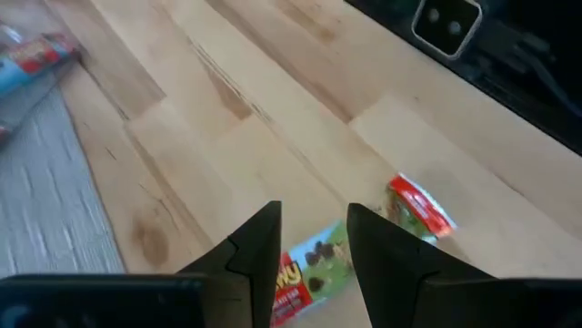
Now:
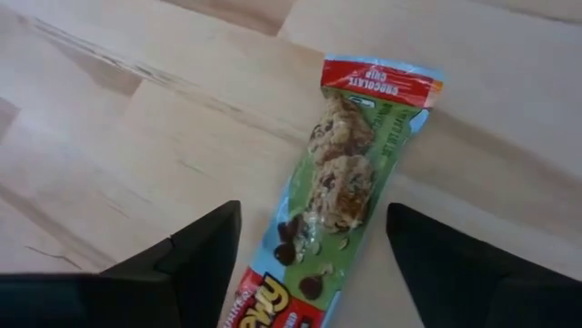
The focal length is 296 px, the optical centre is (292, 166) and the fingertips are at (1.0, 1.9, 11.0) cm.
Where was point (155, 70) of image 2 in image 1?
[263, 111]
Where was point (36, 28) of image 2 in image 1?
[197, 52]
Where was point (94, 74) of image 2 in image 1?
[223, 96]
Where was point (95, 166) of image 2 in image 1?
[200, 153]
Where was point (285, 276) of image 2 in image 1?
[305, 269]
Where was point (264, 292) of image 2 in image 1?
[288, 269]
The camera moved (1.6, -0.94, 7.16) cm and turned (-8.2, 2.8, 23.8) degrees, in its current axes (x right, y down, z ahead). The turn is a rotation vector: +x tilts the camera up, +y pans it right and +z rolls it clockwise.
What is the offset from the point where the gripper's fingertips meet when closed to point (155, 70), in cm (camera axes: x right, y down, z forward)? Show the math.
Match in image 1: (263, 111)
Lens distortion: small
Without the rotation = (263, 111) rotated by (8.2, -2.8, -23.8) degrees = (218, 87)
Parallax in x = 218 - 155 = 63 px
Pixels from centre = 218 - 292 = -74 px
Depth = (focal length * move right - pixels from centre * move ahead) / parallax = (296 * 1.6 - (-74) * 7.16) / 63 = (473.6 - (-529.84)) / 63 = 1003.44 / 63 = 15.9 cm
Right of the camera = (x - centre x) * depth / focal length = (155 - 292) * 15.9 / 296 = -7.4 cm
Down from the camera = (y - centre y) * depth / focal length = (70 - 166) * 15.9 / 296 = -5.2 cm
Offset = (right, down, depth) - fingertips = (-7.4, -5.2, 15.9) - (1.0, 1.9, 11.0) = (-8.4, -7.1, 4.9) cm
Between the fingers? no
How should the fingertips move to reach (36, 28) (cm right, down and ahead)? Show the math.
Match in image 1: (197, 52)
Lens distortion: small
Without the rotation = (197, 52) rotated by (8.2, -2.8, -23.8) degrees = (125, 55)
Parallax in x = 125 - 36 = 89 px
Pixels from centre = 125 - 292 = -167 px
Depth = (focal length * move right - pixels from centre * move ahead) / parallax = (296 * 1.6 - (-167) * 7.16) / 89 = (473.6 - (-1195.72)) / 89 = 1669.32 / 89 = 18.8 cm
Right of the camera: about -16.5 cm
Down from the camera: about -8.9 cm
Offset = (right, down, depth) - fingertips = (-16.5, -8.9, 18.8) - (1.0, 1.9, 11.0) = (-17.5, -10.8, 7.8) cm
Between the fingers? no
